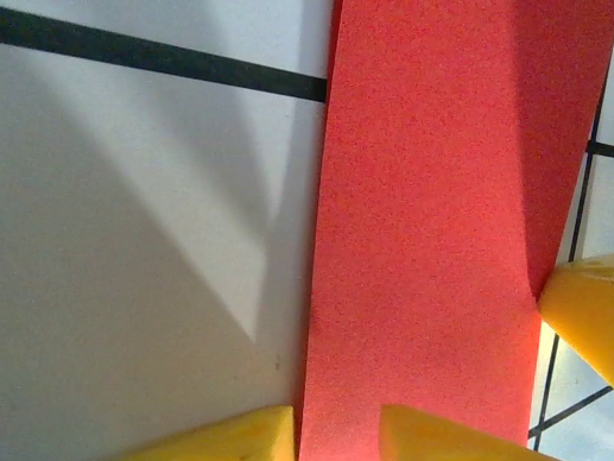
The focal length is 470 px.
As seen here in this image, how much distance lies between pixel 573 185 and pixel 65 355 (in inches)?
5.53

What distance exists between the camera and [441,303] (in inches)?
4.37

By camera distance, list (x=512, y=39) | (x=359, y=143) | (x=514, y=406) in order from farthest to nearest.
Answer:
1. (x=514, y=406)
2. (x=512, y=39)
3. (x=359, y=143)

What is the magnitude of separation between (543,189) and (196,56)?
104 millimetres

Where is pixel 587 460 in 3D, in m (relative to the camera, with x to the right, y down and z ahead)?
(0.126, 0.103, 0.199)

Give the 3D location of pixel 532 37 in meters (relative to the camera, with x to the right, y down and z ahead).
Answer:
(0.055, -0.047, 0.113)

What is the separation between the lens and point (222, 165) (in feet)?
0.245

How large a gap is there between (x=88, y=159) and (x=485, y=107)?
8.5 centimetres

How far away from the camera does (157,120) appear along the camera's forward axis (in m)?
0.068

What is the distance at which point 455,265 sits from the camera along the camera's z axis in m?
0.112

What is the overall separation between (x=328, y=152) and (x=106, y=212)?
39 millimetres

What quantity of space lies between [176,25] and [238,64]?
0.010m

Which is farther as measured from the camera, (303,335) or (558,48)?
(558,48)

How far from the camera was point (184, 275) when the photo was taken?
0.074 meters

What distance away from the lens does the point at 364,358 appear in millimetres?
98

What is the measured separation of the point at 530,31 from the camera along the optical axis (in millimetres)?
113

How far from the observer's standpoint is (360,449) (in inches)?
4.02

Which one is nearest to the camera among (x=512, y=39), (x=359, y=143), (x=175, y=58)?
(x=175, y=58)

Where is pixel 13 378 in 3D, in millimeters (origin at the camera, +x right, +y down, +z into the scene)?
(-39, 19, 62)

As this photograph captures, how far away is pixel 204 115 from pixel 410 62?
4.3 cm

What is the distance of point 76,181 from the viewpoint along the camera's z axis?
63 millimetres

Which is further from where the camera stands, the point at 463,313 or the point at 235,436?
the point at 463,313

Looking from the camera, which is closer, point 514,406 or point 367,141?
point 367,141
